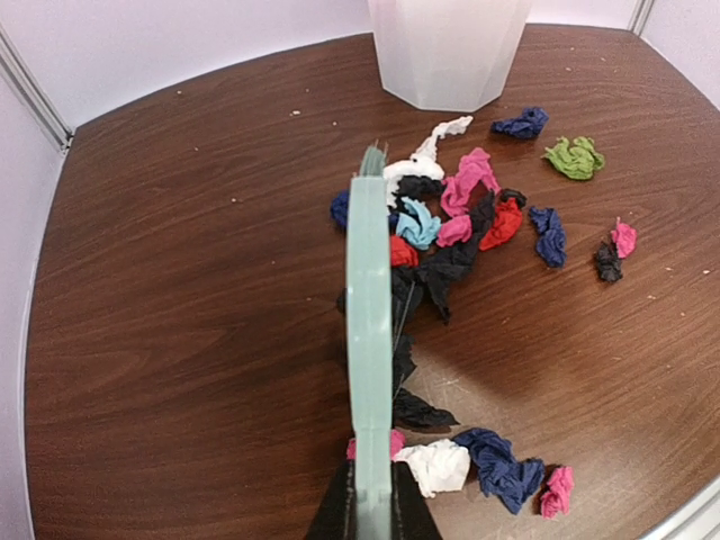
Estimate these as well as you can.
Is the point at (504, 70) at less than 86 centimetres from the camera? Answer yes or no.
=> Yes.
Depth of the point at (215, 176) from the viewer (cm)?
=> 37.7 centimetres, roughly.
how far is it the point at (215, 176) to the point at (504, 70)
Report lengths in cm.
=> Somewhere around 35.3 centimetres.
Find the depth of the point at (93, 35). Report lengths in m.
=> Somewhere near 0.374 metres.
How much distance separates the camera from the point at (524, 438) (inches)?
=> That's 9.7 inches.
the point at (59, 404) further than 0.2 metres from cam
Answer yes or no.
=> Yes.
